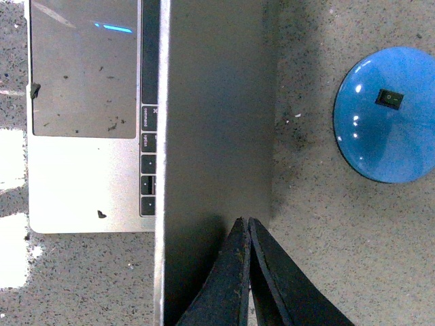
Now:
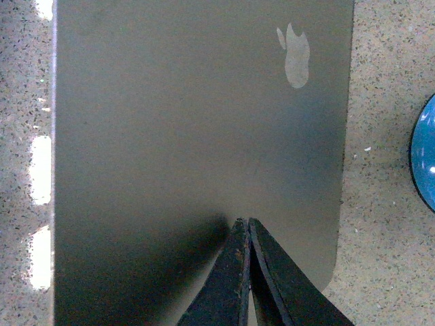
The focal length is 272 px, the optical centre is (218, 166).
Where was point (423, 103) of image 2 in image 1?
[343, 76]
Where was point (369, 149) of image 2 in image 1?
[299, 115]
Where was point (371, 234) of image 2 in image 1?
[303, 189]
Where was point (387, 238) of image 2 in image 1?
[316, 193]
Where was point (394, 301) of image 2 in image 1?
[323, 246]
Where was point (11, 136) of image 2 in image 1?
out of view
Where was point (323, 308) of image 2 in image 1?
on the gripper
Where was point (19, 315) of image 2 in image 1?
out of view
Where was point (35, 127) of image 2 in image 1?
out of view
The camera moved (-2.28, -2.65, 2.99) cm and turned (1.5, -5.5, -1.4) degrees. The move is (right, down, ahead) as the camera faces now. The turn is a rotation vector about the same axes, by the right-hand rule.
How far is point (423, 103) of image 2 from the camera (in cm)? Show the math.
Match in image 1: (343, 76)
Lens distortion: small
Corrected for the turn = (343, 76) rotated by (-1.5, 5.5, 1.4) degrees = (377, 83)
Disparity in x = 377 - 423 = -46 px
Pixels from centre = 377 - 218 = 159 px
Depth = (focal length * move right - pixels from centre * move ahead) / disparity = (272 * (-2.28) - 159 * 2.99) / (-46) = (-620.16 - 475.41) / (-46) = -1095.57 / (-46) = 23.8 cm
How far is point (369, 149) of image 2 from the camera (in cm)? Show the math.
Match in image 1: (299, 115)
Lens distortion: small
Corrected for the turn = (299, 115) rotated by (-1.5, 5.5, 1.4) degrees = (329, 123)
Disparity in x = 329 - 369 = -40 px
Pixels from centre = 329 - 218 = 111 px
Depth = (focal length * move right - pixels from centre * move ahead) / disparity = (272 * (-2.28) - 111 * 2.99) / (-40) = (-620.16 - 331.89) / (-40) = -952.05 / (-40) = 23.8 cm
